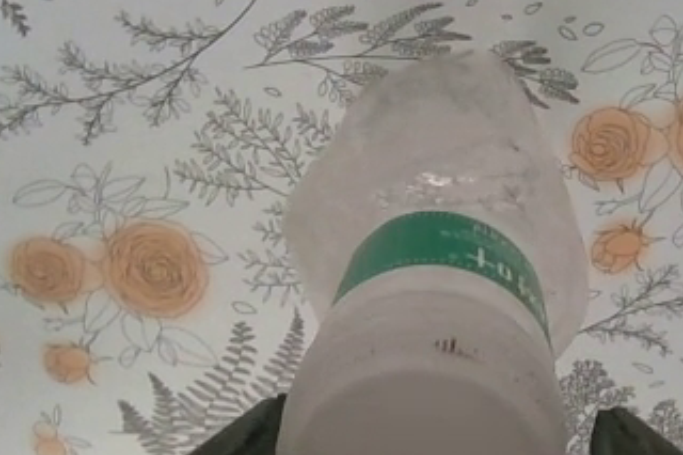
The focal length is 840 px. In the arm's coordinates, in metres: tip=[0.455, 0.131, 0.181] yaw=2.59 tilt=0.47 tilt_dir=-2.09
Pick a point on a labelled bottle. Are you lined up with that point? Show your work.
Labelled bottle: at (432, 259)
Spot straight below the gripper: (442, 418)
Gap right in the picture ≈ -0.003 m
Gap up in the picture ≈ 0.025 m
Picture right, in the arm's axes = (cos(yaw), sin(yaw)) = (cos(2.59), sin(2.59)) = (-0.852, 0.524)
Picture up, in the arm's axes = (-sin(yaw), cos(yaw)) = (-0.524, -0.852)
Move = gap right * picture right + gap up * picture up = -0.003 * (-0.852, 0.524) + 0.025 * (-0.524, -0.852) = (-0.011, -0.023) m
Target = tip + move = (0.455, 0.131) + (-0.011, -0.023) = (0.444, 0.108) m
Distance to move = sqrt((-0.011)^2 + (-0.023)^2) = 0.025 m
Lined up (within 0.02 m)? 0.025 >= 0.02, so no
